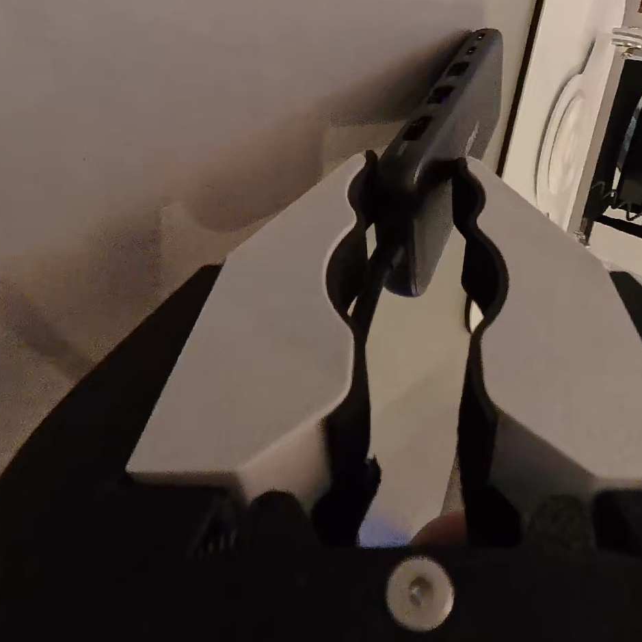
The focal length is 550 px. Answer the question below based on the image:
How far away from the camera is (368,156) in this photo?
5.03 inches

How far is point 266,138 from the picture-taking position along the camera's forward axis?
134 mm

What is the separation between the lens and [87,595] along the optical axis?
63 mm

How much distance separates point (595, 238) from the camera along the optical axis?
3.71 meters

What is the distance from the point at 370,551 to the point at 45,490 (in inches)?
1.49

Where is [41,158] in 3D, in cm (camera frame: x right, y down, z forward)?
(-4.6, -2.9, 10.0)

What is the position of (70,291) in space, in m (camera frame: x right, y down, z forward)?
(-0.045, -0.007, 0.115)

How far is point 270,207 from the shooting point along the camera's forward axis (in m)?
0.14

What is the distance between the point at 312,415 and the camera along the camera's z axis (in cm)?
7.4

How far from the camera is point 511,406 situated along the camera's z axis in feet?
0.23

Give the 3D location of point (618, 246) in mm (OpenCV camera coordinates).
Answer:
(2175, -542, 3659)

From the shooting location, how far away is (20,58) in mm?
90

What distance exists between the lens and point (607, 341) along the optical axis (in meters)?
0.08

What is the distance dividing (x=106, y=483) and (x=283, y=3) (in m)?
0.10
